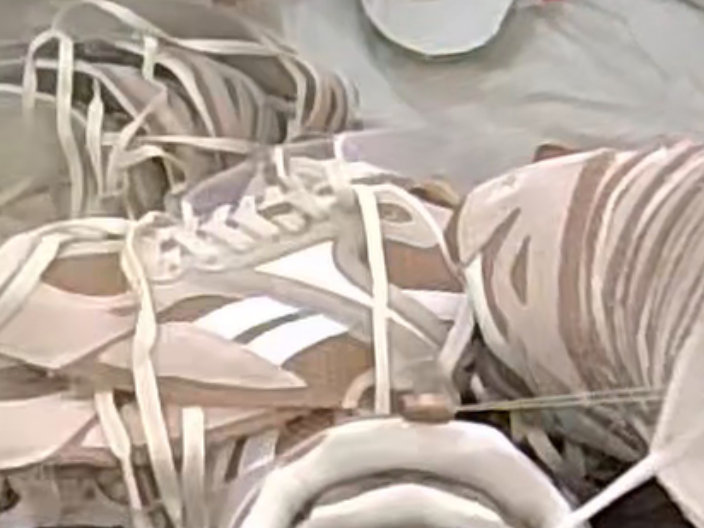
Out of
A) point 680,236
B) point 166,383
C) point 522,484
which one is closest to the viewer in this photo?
point 522,484

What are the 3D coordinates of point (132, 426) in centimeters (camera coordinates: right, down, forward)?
(-8.6, 6.4, 48.8)

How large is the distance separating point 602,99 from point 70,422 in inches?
24.98

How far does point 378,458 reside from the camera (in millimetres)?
398

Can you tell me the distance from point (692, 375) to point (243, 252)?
0.680 feet

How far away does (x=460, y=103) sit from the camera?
40.02 inches

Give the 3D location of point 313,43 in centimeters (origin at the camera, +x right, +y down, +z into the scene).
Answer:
(-3.2, -18.3, 100.7)

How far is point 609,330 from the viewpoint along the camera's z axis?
0.472 meters

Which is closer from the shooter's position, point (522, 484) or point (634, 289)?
point (522, 484)

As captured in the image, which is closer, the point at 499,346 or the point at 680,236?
the point at 680,236

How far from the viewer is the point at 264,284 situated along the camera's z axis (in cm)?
51.7

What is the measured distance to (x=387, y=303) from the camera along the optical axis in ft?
1.665

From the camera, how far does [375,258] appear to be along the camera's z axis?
513 millimetres

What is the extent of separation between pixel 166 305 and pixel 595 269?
178 mm

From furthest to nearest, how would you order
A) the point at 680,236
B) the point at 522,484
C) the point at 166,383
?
the point at 166,383 → the point at 680,236 → the point at 522,484

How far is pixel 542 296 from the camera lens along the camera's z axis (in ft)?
1.618

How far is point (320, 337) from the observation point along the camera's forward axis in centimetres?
50.4

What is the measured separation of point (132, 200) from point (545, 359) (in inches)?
12.92

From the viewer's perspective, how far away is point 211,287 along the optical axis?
0.517m

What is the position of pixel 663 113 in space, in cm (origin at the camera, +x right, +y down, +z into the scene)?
(25.7, -12.4, 98.5)

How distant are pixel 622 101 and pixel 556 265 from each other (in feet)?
1.776

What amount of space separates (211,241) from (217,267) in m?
0.018
